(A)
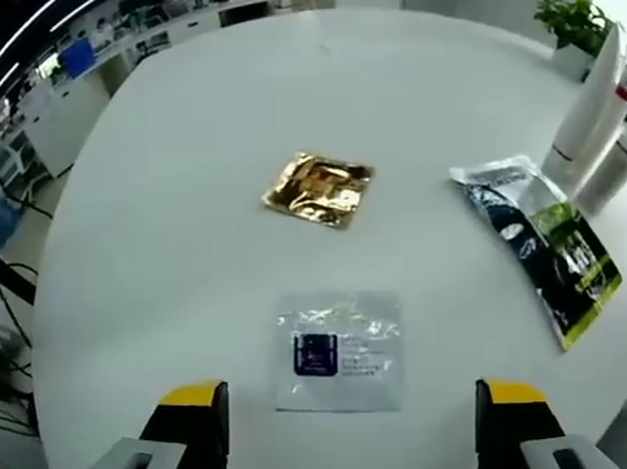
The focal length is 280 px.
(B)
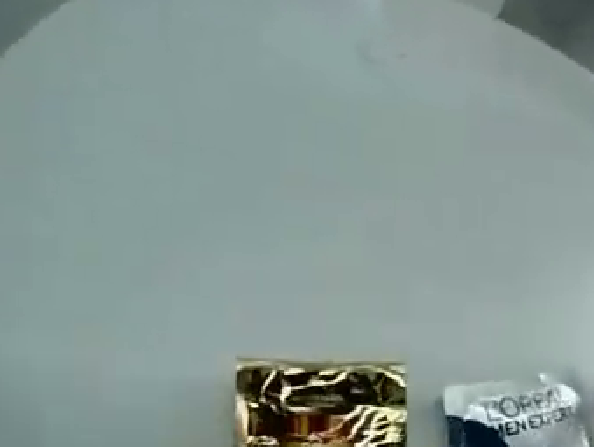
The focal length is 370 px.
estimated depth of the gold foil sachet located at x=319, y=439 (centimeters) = 10.8
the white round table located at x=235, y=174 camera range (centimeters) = 21.5
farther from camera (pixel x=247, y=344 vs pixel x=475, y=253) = pixel x=475, y=253
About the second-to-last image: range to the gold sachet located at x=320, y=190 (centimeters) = 19.6
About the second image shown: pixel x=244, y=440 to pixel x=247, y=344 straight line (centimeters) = 4.7
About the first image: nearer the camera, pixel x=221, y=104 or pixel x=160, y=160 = pixel x=160, y=160
